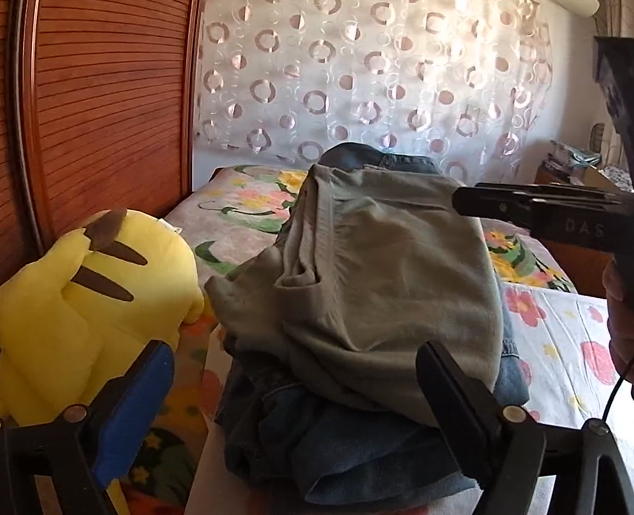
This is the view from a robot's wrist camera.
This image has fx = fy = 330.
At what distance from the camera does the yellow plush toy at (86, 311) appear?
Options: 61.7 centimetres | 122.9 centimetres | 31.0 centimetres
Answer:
31.0 centimetres
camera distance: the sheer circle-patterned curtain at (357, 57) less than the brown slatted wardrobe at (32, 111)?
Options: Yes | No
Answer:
No
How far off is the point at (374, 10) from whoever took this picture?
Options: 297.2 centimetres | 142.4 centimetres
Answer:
142.4 centimetres
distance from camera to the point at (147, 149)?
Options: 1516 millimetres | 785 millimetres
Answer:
785 millimetres
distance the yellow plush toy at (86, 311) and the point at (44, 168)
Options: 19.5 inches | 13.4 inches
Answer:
13.4 inches
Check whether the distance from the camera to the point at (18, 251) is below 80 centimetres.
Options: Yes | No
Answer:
Yes
